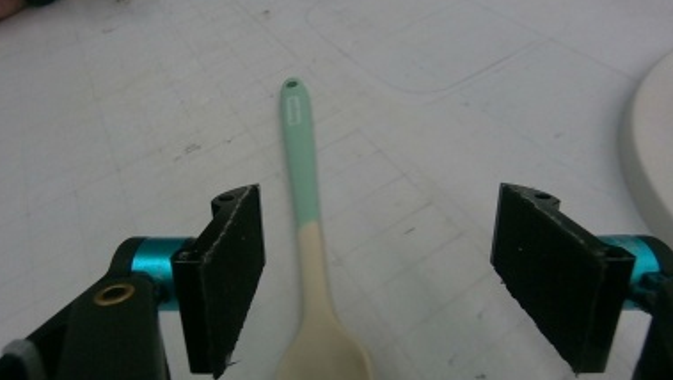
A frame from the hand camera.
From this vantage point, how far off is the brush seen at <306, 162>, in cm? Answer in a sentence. The estimated depth of the brush seen at <306, 162> from the camera is 18.9 centimetres.
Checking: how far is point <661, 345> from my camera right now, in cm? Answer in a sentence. From where the picture was taken, point <661, 345> is about 6.1 centimetres away.
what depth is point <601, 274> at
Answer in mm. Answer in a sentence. The camera is separated from point <601, 274> by 66 millimetres.
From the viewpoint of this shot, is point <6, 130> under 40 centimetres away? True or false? true
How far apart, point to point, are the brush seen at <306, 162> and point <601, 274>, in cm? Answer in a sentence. The direct distance between the brush seen at <306, 162> and point <601, 274> works out to 14.0 centimetres.
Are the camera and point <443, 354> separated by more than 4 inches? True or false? true
